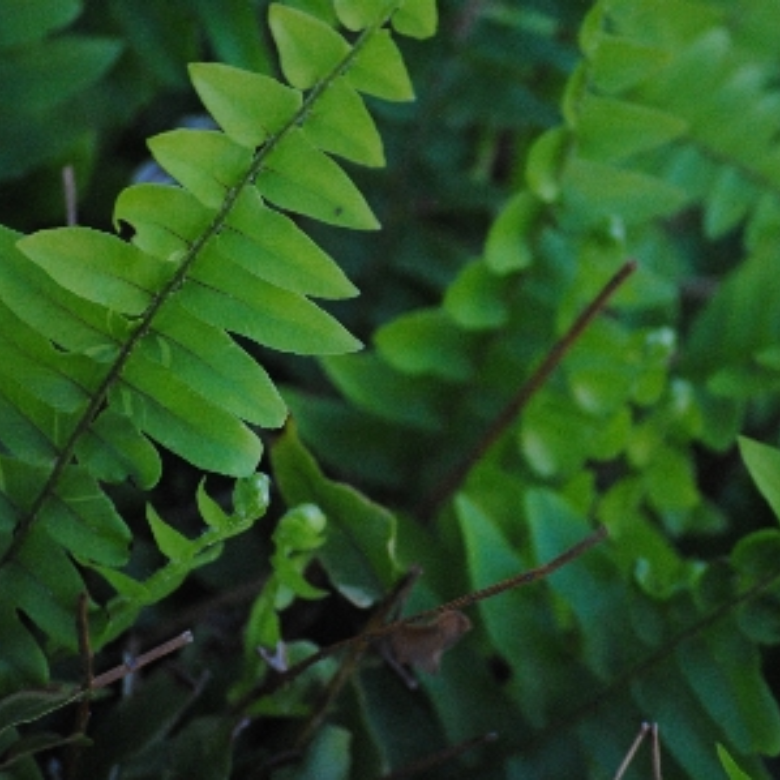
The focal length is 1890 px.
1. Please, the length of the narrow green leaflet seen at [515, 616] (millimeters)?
Approximately 38 millimeters.
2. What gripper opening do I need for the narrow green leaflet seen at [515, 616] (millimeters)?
Approximately 10 millimeters.
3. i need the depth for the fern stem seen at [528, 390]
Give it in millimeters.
Approximately 322 millimeters.
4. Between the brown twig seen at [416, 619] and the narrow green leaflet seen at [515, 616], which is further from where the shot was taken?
The narrow green leaflet.
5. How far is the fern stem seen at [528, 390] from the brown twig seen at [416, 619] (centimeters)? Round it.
Approximately 7 centimeters.
